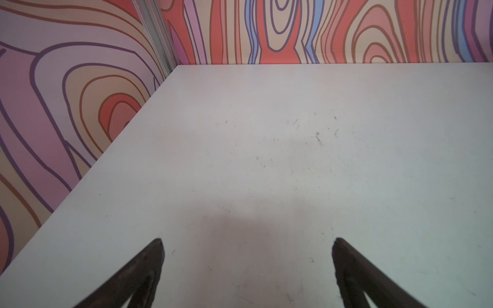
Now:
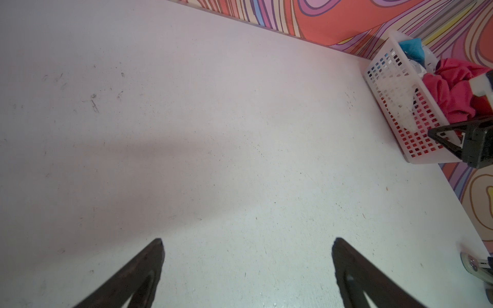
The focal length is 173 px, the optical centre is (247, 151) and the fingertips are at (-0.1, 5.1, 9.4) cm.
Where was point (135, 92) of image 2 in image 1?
[347, 130]
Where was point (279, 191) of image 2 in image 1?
out of view
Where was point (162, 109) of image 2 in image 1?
[375, 144]
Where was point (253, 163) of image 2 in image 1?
out of view
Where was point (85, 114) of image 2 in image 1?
[313, 146]
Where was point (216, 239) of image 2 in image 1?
out of view
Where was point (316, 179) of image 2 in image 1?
out of view
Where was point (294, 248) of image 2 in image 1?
out of view
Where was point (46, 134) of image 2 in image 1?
[292, 158]
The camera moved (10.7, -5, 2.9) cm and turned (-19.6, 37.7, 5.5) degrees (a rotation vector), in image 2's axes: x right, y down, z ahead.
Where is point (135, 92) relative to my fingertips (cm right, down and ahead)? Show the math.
In image 1: (347, 130)
Lens distortion: small
Corrected for the turn = (347, 130) rotated by (19.6, -37.7, -5.5) degrees = (221, 66)
Disparity in x = 221 − 135 = 86 px
Pixels from centre = 221 − 247 = -26 px
Depth = (focal length × move right − pixels from centre × move ahead) ÷ disparity = (173 × 10.7 − (-26) × 2.9) ÷ 86 = (1851.1 − (-75.4)) ÷ 86 = 1926.5 ÷ 86 = 22.4 cm
Right of the camera ≈ -14.6 cm
Down from the camera ≈ -7.2 cm
From the fingertips = (right, down, depth) − fingertips = (-14.6, -7.2, 22.4) − (-0.1, 5.1, 9.4) = (-14.5, -12.3, 13.0) cm
Between the fingers? no
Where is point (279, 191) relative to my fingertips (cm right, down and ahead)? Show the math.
In image 1: out of view, so can't triangulate
Estimated depth ≈ 25.4 cm
Right of the camera ≈ 4.7 cm
Down from the camera ≈ 5.5 cm
From the fingertips = (right, down, depth) − fingertips = (4.7, 5.5, 25.4) − (-0.1, 5.1, 9.4) = (4.8, 0.4, 16.0) cm
Between the fingers? no
